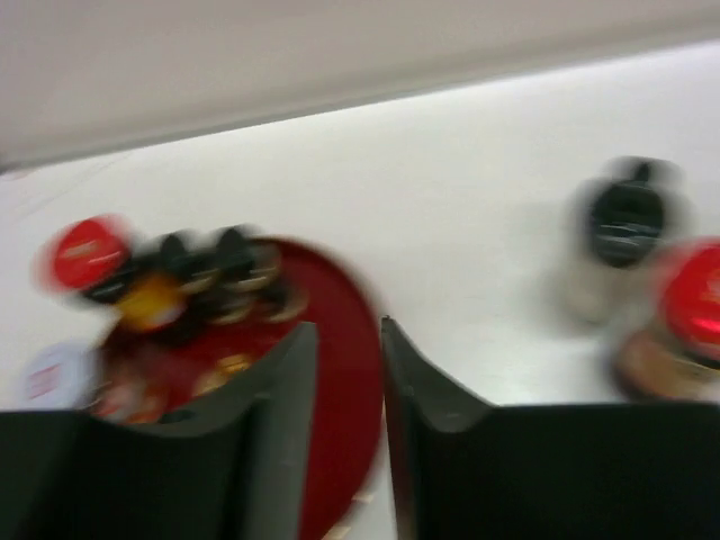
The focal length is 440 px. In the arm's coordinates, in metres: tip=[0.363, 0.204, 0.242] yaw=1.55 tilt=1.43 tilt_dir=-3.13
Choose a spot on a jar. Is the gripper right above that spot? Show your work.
Jar: at (668, 359)
Going straight down, the gripper lands at: (432, 450)
Error right in the image ≈ 0.138 m
Error up in the image ≈ 0.019 m
Image right, in the arm's axes = (cos(yaw), sin(yaw)) = (cos(1.55), sin(1.55)) = (0.021, 1.000)
Image up, in the arm's axes = (-sin(yaw), cos(yaw)) = (-1.000, 0.021)
Move = error right * image right + error up * image up = 0.138 * (0.021, 1.000) + 0.019 * (-1.000, 0.021) = (-0.016, 0.138) m
Target = tip + move = (0.363, 0.204) + (-0.016, 0.138) = (0.347, 0.342) m
Length of the move = sqrt((-0.016)^2 + 0.138^2) = 0.139 m
Lined up (within 0.02 m)? 0.139 >= 0.02, so no
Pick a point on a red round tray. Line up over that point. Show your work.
Red round tray: at (349, 398)
Going straight down, the gripper lands at: (432, 450)
Error right in the image ≈ -0.063 m
Error up in the image ≈ 0.043 m
Image right, in the arm's axes = (cos(yaw), sin(yaw)) = (cos(1.55), sin(1.55)) = (0.021, 1.000)
Image up, in the arm's axes = (-sin(yaw), cos(yaw)) = (-1.000, 0.021)
Move = error right * image right + error up * image up = -0.063 * (0.021, 1.000) + 0.043 * (-1.000, 0.021) = (-0.044, -0.062) m
Target = tip + move = (0.363, 0.204) + (-0.044, -0.062) = (0.319, 0.142) m
Length of the move = sqrt((-0.044)^2 + (-0.062)^2) = 0.076 m
Lined up to begin with (within 0.02 m)? 0.076 >= 0.02, so no
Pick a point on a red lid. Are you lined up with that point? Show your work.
Red lid: at (88, 252)
Going straight down, the gripper lands at: (432, 450)
Error right in the image ≈ -0.227 m
Error up in the image ≈ 0.127 m
Image right, in the arm's axes = (cos(yaw), sin(yaw)) = (cos(1.55), sin(1.55)) = (0.021, 1.000)
Image up, in the arm's axes = (-sin(yaw), cos(yaw)) = (-1.000, 0.021)
Move = error right * image right + error up * image up = -0.227 * (0.021, 1.000) + 0.127 * (-1.000, 0.021) = (-0.132, -0.224) m
Target = tip + move = (0.363, 0.204) + (-0.132, -0.224) = (0.231, -0.020) m
Length of the move = sqrt((-0.132)^2 + (-0.224)^2) = 0.260 m
Lined up (within 0.02 m)? 0.260 >= 0.02, so no
